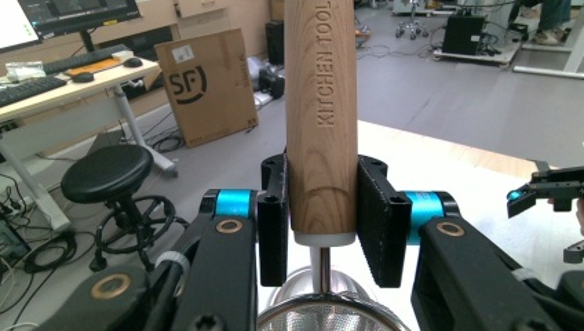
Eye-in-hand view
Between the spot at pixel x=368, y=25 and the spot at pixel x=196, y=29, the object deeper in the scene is the spot at pixel x=368, y=25.
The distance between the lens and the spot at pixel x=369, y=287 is 0.41 meters.
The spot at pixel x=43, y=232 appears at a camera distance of 1.42 meters.
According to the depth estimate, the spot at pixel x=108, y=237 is 1.25 meters from the camera.
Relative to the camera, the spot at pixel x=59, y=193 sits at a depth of 1.66 meters.
